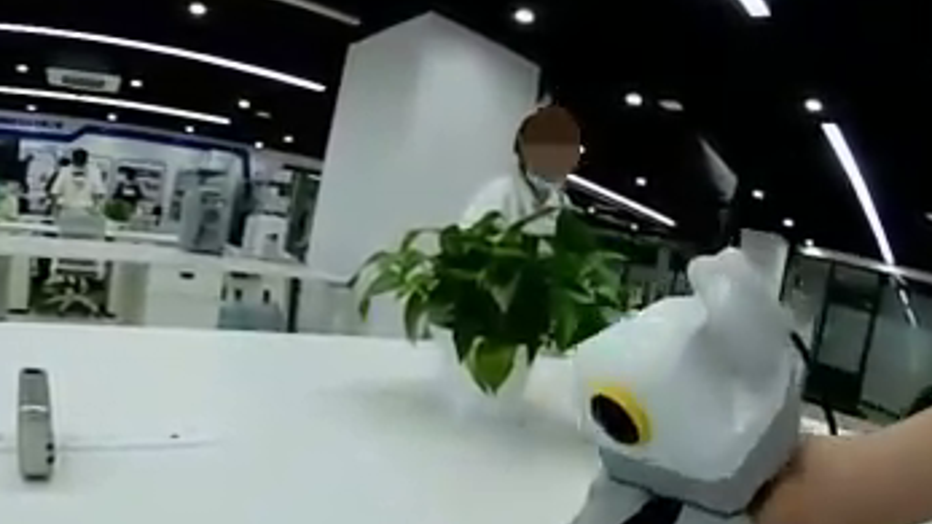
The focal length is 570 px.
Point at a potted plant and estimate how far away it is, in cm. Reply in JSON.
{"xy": [506, 288], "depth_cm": 71.7}
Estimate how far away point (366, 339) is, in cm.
128.8
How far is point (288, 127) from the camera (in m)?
5.031
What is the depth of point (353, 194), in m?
3.396
